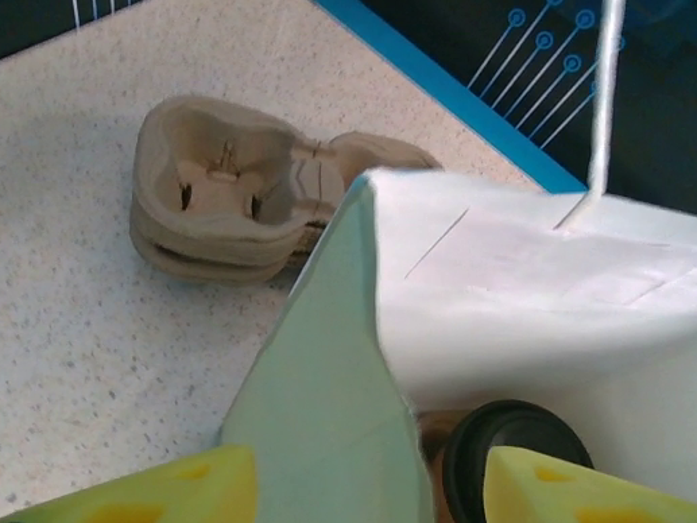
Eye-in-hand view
> Compute the depth of the surface at (x=569, y=312) in camera coordinates. Give it in mm.
207
> From the camera, how far is the surface at (x=8, y=233)? Give it in mm.
351
> What depth does the camera see the surface at (x=243, y=121) at? Give it in mm.
343
